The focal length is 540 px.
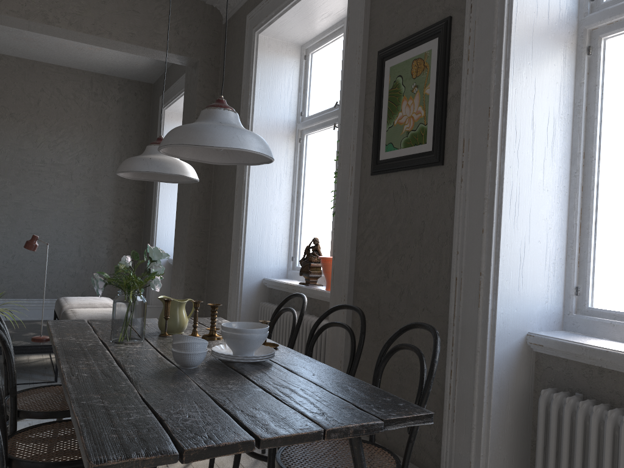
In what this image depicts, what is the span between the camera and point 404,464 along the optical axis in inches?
71.1

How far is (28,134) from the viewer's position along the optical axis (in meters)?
6.80

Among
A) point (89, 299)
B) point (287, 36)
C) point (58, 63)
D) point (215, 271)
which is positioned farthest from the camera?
point (58, 63)

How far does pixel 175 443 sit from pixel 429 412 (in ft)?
2.30

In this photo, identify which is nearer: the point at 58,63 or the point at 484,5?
the point at 484,5

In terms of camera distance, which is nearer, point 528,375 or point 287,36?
point 528,375

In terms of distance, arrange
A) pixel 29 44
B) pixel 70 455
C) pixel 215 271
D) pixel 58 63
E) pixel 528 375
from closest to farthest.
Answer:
pixel 70 455 → pixel 528 375 → pixel 215 271 → pixel 29 44 → pixel 58 63

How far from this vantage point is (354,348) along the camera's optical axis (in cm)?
230

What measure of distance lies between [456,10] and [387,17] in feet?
1.68

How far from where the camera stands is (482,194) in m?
1.98

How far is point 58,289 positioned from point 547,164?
6678 millimetres

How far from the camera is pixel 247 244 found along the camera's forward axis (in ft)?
13.4

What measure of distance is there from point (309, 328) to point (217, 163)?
65.2 inches

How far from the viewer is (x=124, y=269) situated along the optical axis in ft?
7.39

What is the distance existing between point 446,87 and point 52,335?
6.45 feet

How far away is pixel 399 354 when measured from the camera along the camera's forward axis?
2.39 metres

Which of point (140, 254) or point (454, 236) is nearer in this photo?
point (454, 236)

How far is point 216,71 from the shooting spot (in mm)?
4897

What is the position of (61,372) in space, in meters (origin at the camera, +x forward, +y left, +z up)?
(1.74, 0.88, -0.44)

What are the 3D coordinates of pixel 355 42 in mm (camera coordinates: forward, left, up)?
(2829, -106, 1005)

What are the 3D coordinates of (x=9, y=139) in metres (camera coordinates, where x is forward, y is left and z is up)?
(6.69, 4.04, 1.18)

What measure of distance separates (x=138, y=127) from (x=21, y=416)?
592 cm

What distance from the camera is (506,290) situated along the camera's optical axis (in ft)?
6.37
